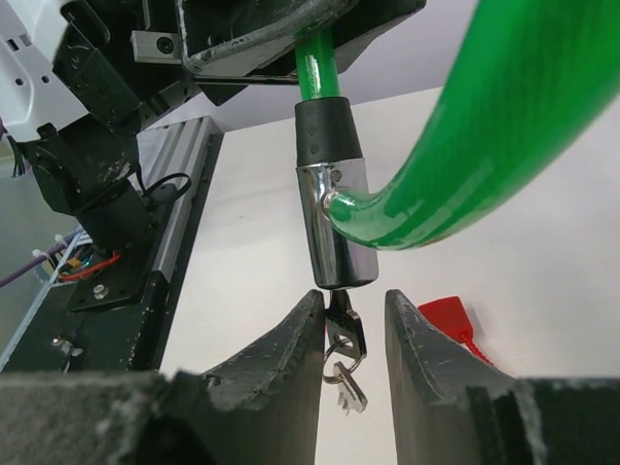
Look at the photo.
Query: How much distance separates the camera from point column 411, row 68, in mm?
Result: 696 mm.
Query: How much distance separates the camera from point column 242, row 347, in mm?
Result: 360 mm.
Query: How much distance separates the camera from point column 597, row 184, in mm?
Result: 401 mm.
Query: How much distance separates the camera from point column 214, row 321, in mm?
Result: 389 mm.
Query: How much distance separates the camera from point column 287, row 37, in mm?
Result: 124 mm.
Query: How much distance separates the camera from point column 27, row 392, in mm?
Result: 36 mm.
